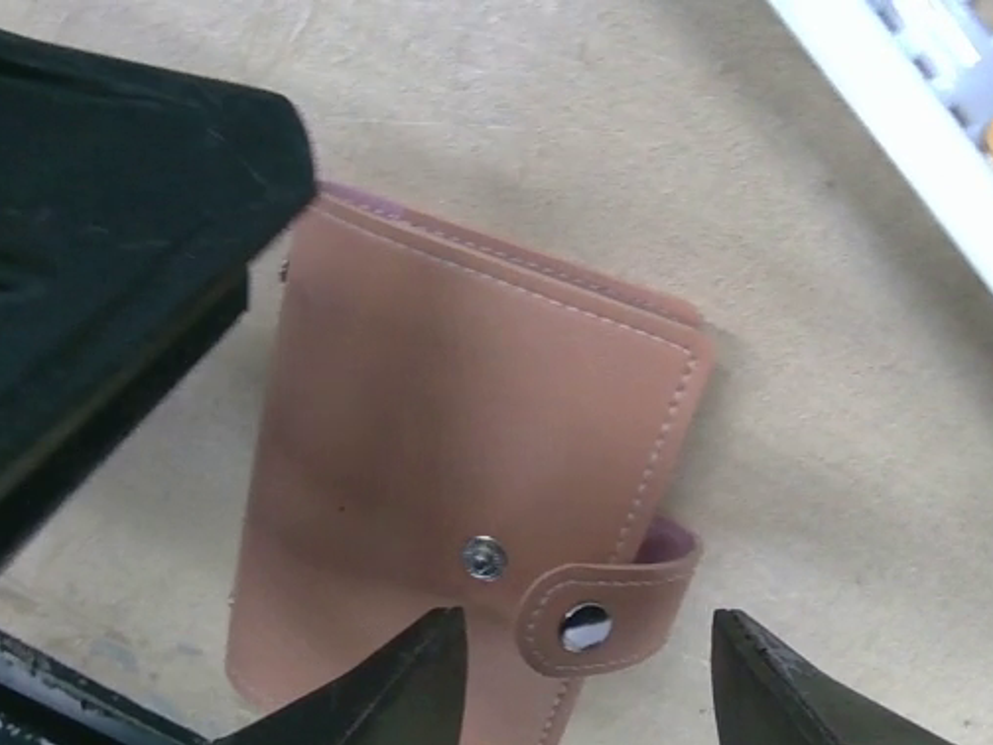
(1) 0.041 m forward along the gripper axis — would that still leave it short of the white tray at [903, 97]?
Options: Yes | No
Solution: No
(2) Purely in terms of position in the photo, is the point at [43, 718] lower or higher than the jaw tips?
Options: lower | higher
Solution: lower
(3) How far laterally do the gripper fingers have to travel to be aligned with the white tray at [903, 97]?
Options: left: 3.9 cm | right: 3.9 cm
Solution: right: 3.9 cm
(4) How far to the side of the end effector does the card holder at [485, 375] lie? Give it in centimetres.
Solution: left: 1.7 cm
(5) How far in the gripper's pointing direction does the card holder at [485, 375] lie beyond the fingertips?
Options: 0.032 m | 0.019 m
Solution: 0.032 m
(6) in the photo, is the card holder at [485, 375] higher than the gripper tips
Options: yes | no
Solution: yes
